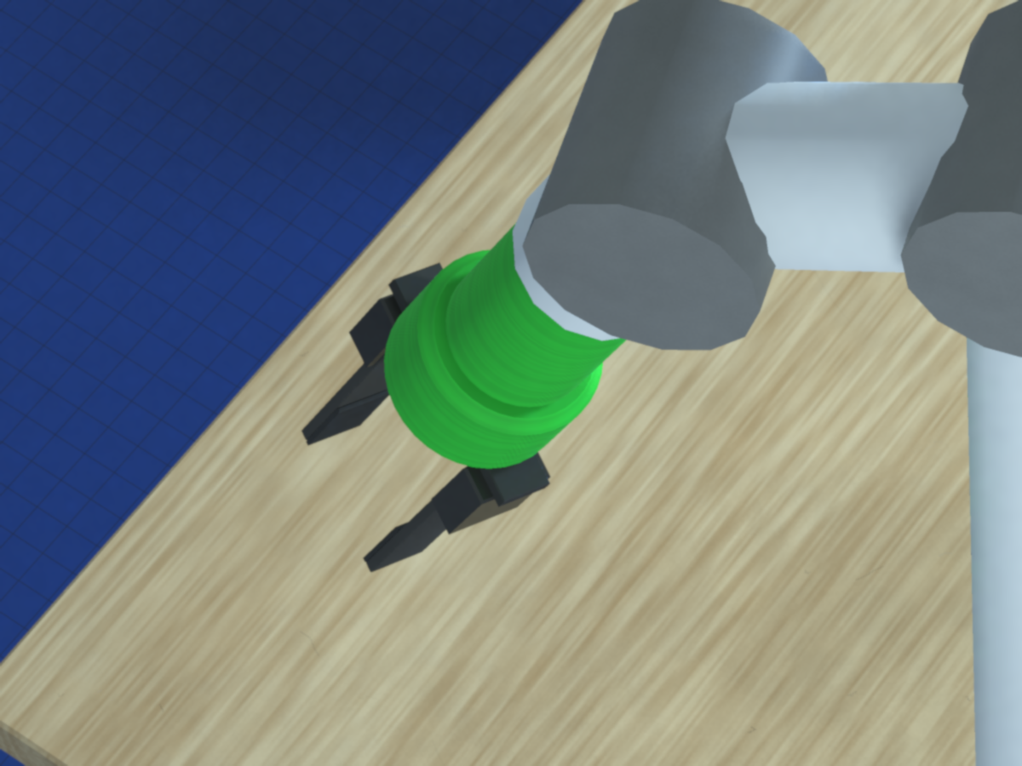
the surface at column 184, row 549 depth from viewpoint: 2.01 metres
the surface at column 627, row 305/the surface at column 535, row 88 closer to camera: the surface at column 627, row 305
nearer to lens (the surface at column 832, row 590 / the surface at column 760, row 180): the surface at column 760, row 180
